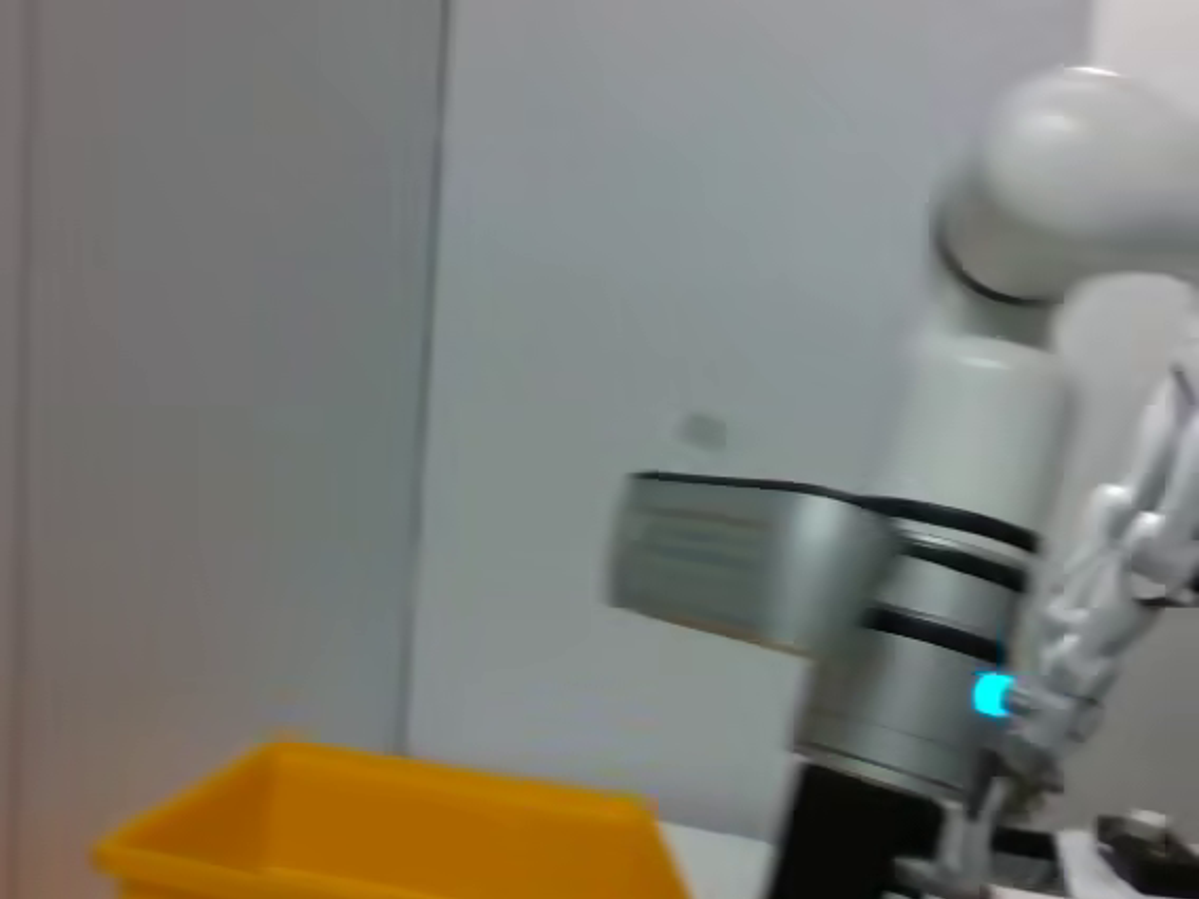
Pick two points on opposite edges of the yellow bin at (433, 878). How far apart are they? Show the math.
Actual size ≈ 22.9 cm
Edges: (119, 878), (678, 878)
Apparent size = 678 - 119 = 559 px
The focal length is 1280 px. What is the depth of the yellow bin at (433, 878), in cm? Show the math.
Distance = focal length * actual size / apparent size = 1280 * 22.9 / 559 = 52.4 cm
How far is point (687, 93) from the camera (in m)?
0.818
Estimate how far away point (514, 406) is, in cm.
87.7
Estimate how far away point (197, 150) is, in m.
0.605
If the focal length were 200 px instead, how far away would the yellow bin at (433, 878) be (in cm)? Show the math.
Distance = focal length * actual size / apparent size = 200 * 22.9 / 559 = 8.2 cm
